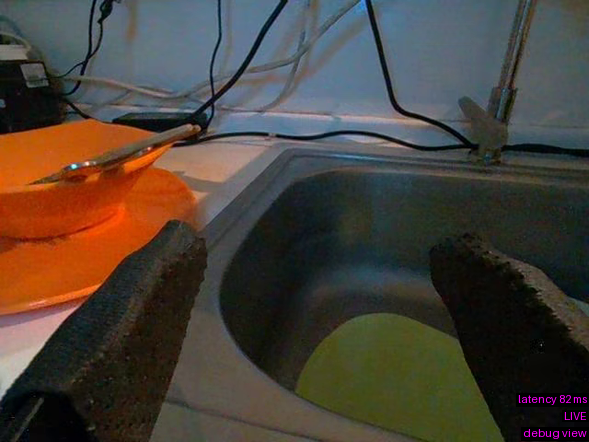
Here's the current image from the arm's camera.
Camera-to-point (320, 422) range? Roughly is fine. 6in
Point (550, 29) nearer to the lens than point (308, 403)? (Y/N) N
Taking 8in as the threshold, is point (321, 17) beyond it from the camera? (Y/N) Y
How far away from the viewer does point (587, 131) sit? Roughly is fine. 18in
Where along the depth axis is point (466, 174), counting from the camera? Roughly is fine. 17in
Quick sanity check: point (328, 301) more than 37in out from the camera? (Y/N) N
